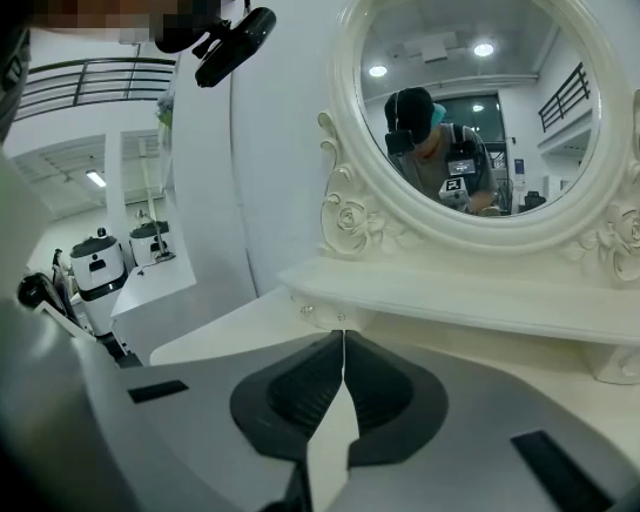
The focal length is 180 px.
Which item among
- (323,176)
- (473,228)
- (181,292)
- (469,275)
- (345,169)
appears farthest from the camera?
(181,292)

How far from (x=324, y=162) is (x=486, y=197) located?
1.133ft

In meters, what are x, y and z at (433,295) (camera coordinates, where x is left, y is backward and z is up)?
(-0.153, -0.210, -0.056)

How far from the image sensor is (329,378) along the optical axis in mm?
92

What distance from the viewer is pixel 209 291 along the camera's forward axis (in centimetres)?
69.4

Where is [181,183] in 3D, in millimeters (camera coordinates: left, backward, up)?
(528, -560, 260)

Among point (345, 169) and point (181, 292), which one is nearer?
point (345, 169)

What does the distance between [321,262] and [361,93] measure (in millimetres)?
376

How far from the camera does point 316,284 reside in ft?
0.97

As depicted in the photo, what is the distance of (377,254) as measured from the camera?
0.33 m

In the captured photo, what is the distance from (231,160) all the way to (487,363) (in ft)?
3.24

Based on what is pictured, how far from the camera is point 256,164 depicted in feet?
1.91

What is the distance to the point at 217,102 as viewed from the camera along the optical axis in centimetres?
57.1

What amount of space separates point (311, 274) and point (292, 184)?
0.932 ft

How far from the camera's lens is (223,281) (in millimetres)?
735

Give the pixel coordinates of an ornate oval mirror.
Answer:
(487, 95)

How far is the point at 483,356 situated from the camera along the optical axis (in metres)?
0.17

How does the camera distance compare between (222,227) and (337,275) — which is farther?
(222,227)
